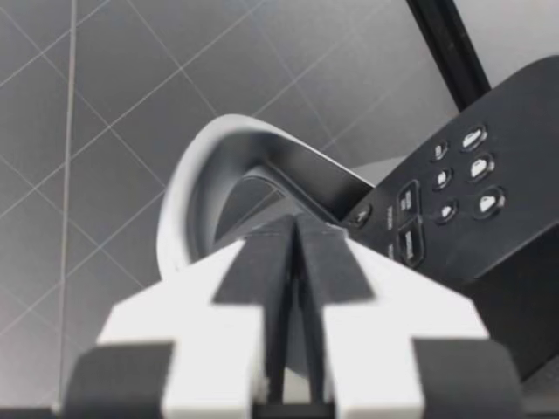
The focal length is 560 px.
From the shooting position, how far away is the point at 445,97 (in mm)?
391

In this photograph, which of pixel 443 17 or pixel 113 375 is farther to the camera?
pixel 443 17

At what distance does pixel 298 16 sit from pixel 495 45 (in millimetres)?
140

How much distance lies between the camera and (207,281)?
7.8cm

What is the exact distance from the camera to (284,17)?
32.9 centimetres

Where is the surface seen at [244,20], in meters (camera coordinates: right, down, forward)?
(-0.030, -0.107, 0.319)

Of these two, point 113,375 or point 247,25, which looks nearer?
point 113,375

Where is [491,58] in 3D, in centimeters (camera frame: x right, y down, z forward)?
(13.2, -10.1, 37.8)

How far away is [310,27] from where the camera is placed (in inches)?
13.32

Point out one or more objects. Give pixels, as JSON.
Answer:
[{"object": "lid", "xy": [210, 175]}]

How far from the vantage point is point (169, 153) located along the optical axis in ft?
1.077

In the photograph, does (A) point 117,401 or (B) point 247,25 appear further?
(B) point 247,25

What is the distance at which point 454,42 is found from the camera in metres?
0.365

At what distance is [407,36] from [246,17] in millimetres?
112

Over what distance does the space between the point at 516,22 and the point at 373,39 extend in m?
0.101

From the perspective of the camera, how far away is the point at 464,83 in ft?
1.256

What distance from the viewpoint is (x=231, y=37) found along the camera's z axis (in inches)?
12.56

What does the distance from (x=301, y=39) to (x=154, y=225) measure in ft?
0.472
